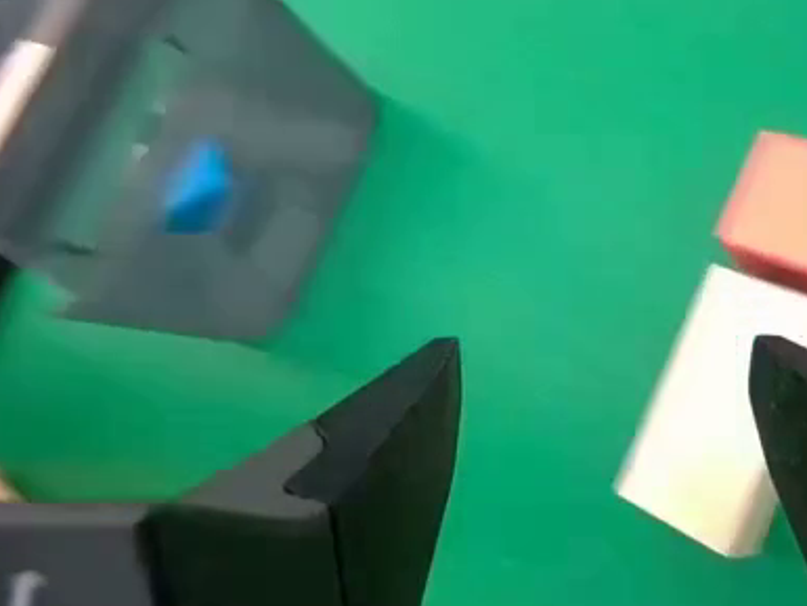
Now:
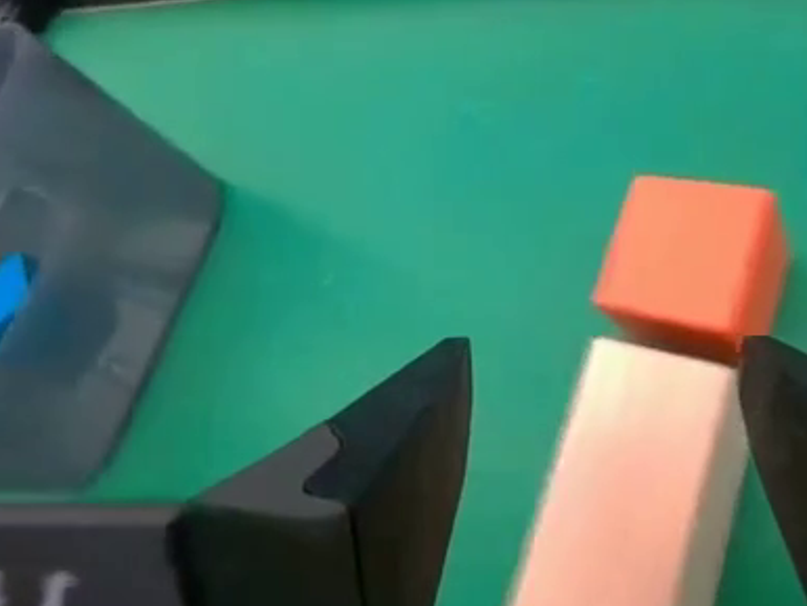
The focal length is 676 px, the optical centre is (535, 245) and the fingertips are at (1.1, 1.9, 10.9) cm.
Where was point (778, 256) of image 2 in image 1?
out of view
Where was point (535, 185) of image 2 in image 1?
[664, 123]
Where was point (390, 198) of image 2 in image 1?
[533, 121]
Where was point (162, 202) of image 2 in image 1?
[333, 111]
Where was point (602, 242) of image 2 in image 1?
[727, 183]
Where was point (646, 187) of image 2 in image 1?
[769, 142]
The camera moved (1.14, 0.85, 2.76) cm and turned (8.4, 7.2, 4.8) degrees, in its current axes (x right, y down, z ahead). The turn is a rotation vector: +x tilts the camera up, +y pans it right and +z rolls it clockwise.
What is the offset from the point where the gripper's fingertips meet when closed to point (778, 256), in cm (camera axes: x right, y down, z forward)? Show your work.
Same point in image 1: out of view, so can't triangulate
Estimated depth ~ 14.7 cm
Right of the camera = (x - centre x) * depth / focal length = (778 - 535) * 14.7 / 676 = 5.3 cm
Down from the camera = (y - centre y) * depth / focal length = (256 - 245) * 14.7 / 676 = 0.2 cm
From the fingertips = (right, down, depth) - fingertips = (5.3, 0.2, 14.7) - (1.1, 1.9, 10.9) = (4.2, -1.7, 3.8) cm
Would closing now pinch that exact spot? no
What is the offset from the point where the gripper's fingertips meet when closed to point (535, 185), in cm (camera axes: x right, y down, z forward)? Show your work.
Same point in image 1: (664, 123)
Lens distortion: small
With the camera's turn undone = (664, 123) rotated by (-8.4, -7.2, -4.8) degrees = (570, 218)
Disparity in x = 570 - 535 = 35 px
Pixels from centre = 570 - 535 = 35 px
Depth = (focal length * move right - pixels from centre * move ahead) / disparity = (676 * 1.14 - 35 * 2.76) / 35 = (770.64 - 96.6) / 35 = 674.04 / 35 = 19.3 cm
Right of the camera = (x - centre x) * depth / focal length = (535 - 535) * 19.3 / 676 = 0.0 cm
Down from the camera = (y - centre y) * depth / focal length = (185 - 245) * 19.3 / 676 = -1.7 cm
From the fingertips = (right, down, depth) - fingertips = (0.0, -1.7, 19.3) - (1.1, 1.9, 10.9) = (-1.1, -3.6, 8.4) cm
Would closing now pinch that exact spot? no
